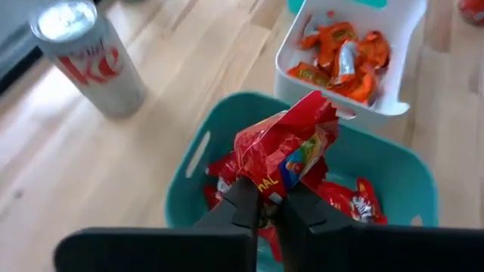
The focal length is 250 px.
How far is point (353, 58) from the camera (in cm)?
30.7
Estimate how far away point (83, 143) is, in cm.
29.0
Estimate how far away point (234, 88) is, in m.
0.332
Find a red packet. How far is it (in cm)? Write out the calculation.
Position in the image: (281, 144)
Edge pixels: (249, 177), (329, 101)
Size in the image = √((329 - 249)² + (177 - 101)²) = 110 px
Real size ≈ 3.9 cm
Depth = focal length · real size / size in the image = 250 · 3.9 / 110 = 8.9 cm
